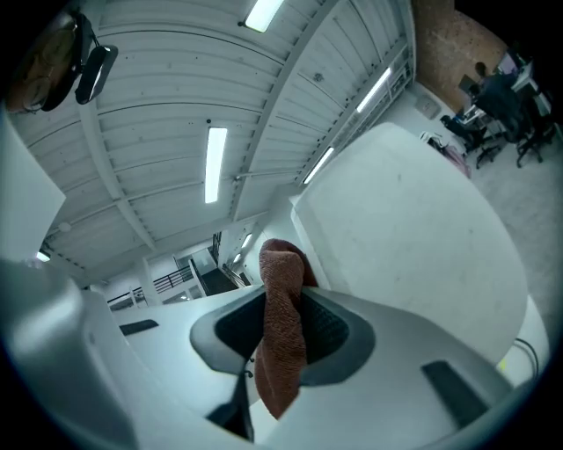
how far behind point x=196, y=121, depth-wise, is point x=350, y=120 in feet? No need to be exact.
5
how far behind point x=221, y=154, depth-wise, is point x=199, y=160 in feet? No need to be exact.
1
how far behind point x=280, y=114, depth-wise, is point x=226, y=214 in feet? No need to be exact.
5
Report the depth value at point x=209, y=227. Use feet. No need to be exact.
10
